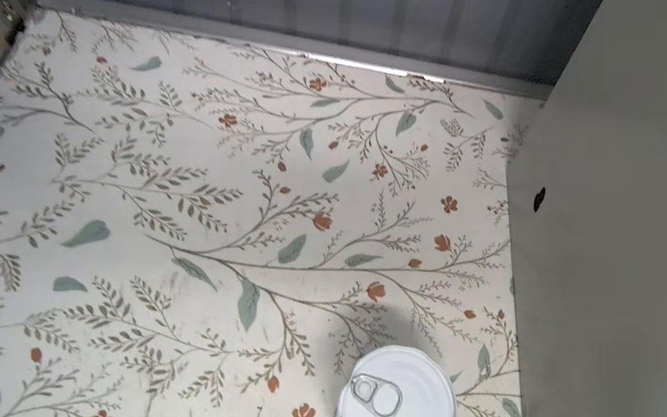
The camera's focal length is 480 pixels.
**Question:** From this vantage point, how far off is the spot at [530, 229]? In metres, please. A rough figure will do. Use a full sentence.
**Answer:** The estimated depth of the spot at [530, 229] from the camera is 0.38 m.

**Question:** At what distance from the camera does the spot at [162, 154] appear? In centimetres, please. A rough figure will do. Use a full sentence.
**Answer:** The depth of the spot at [162, 154] is 45 cm.

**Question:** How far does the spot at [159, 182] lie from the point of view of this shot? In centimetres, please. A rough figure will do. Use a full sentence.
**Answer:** The z-distance from the camera to the spot at [159, 182] is 44 cm.

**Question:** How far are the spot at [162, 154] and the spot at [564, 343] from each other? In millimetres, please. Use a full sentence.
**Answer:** Measured in 3D, the distance from the spot at [162, 154] to the spot at [564, 343] is 355 mm.

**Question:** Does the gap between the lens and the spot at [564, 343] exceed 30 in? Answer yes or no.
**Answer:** No

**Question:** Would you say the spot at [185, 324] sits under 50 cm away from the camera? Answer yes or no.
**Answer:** Yes

